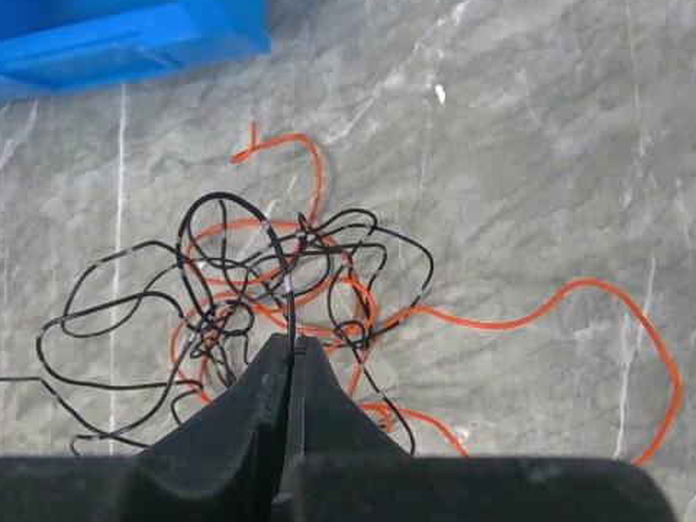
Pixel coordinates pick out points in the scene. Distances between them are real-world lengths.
The segment joining pixel column 695, row 242 and pixel column 276, row 224 has a length of 6.4 inches.
Pixel column 355, row 422 lies at roughly 3.5 inches from the camera.
Relative to the camera, pixel column 276, row 224 sits at a depth of 10.9 inches.
For pixel column 532, row 406 versus pixel column 80, row 148, closer to the camera is pixel column 532, row 406.
The image puts pixel column 651, row 335 at a depth of 9.0 inches.
The distance from the camera to pixel column 695, row 242 comes out to 8.8 inches.
